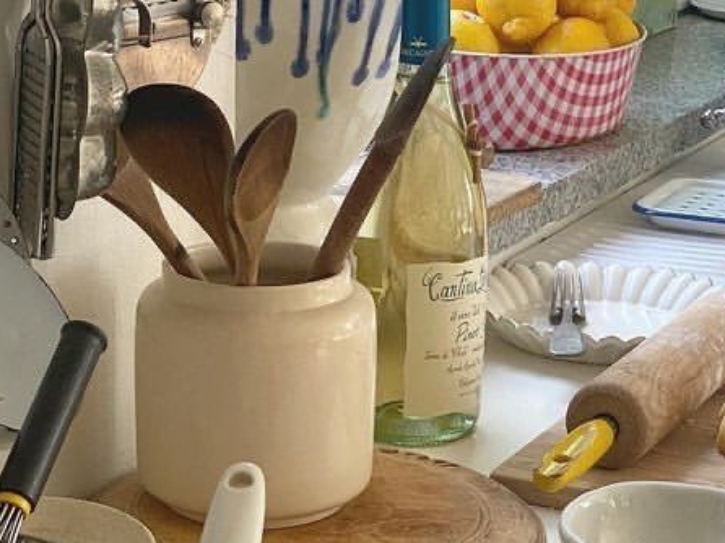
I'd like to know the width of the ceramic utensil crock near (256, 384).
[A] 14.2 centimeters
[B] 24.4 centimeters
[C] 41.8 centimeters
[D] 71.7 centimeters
A
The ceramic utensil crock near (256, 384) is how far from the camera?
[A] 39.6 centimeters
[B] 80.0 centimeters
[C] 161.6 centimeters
C
